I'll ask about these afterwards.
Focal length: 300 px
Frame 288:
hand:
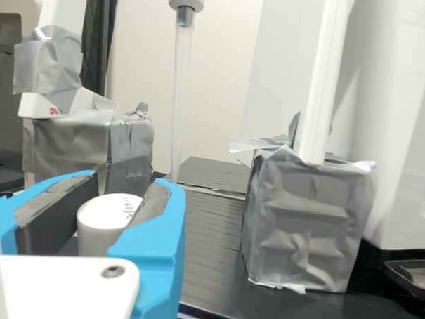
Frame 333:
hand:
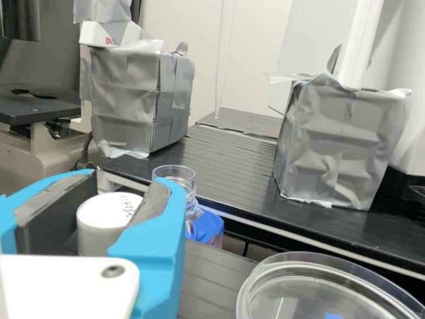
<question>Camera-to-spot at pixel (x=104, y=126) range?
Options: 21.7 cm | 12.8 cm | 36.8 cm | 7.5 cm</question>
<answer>36.8 cm</answer>
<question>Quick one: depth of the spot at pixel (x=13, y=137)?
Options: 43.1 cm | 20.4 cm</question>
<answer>43.1 cm</answer>
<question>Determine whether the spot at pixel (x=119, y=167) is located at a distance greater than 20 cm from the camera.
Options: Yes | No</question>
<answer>Yes</answer>
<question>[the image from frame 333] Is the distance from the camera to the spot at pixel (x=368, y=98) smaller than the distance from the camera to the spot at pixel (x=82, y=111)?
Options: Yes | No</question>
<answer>Yes</answer>
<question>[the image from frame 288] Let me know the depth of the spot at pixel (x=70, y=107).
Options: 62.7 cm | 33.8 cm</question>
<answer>33.8 cm</answer>
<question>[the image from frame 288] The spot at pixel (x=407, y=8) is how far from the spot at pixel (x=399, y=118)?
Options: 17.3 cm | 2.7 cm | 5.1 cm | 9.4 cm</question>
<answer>9.4 cm</answer>
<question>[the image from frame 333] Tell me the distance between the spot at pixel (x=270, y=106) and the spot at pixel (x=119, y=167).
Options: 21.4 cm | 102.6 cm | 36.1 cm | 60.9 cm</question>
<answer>36.1 cm</answer>
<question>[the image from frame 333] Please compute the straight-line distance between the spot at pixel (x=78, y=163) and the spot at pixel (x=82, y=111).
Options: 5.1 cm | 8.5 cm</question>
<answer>8.5 cm</answer>
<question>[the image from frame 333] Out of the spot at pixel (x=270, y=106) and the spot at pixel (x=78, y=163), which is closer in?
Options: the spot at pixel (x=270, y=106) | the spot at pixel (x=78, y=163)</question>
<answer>the spot at pixel (x=78, y=163)</answer>
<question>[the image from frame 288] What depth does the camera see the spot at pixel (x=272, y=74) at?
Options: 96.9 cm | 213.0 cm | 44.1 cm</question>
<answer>44.1 cm</answer>
